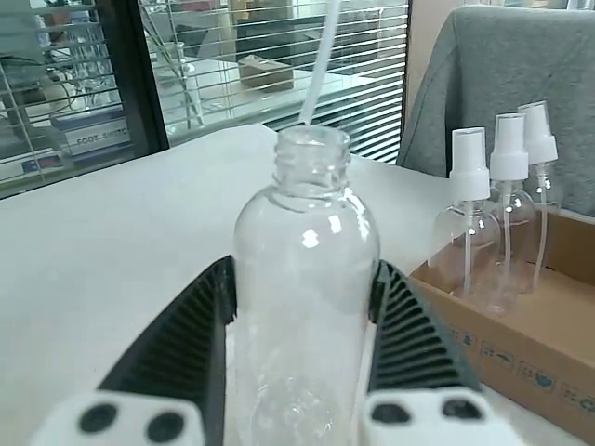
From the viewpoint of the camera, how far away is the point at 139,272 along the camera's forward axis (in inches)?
16.38

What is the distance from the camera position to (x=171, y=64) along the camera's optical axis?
897mm

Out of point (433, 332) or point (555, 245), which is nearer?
point (433, 332)

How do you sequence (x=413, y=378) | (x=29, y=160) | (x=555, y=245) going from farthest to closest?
(x=29, y=160)
(x=555, y=245)
(x=413, y=378)

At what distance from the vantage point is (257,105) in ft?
3.359

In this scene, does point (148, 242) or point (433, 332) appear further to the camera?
point (148, 242)

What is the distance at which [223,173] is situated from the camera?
0.664 metres

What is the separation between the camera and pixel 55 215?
1.793ft

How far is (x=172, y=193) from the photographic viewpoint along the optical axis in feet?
1.951

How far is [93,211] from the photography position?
1.809ft

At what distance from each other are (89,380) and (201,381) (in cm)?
25.7

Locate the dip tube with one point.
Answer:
[322, 64]

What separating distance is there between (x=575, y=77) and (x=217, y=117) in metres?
0.745

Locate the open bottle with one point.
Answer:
(303, 224)

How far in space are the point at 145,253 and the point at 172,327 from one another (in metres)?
0.376

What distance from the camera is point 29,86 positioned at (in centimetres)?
75.4

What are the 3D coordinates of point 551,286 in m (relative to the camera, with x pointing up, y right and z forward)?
(-0.056, 0.219, 0.373)

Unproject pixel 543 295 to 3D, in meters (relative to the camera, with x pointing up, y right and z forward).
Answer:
(-0.063, 0.205, 0.362)

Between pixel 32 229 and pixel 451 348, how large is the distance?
1.812 ft
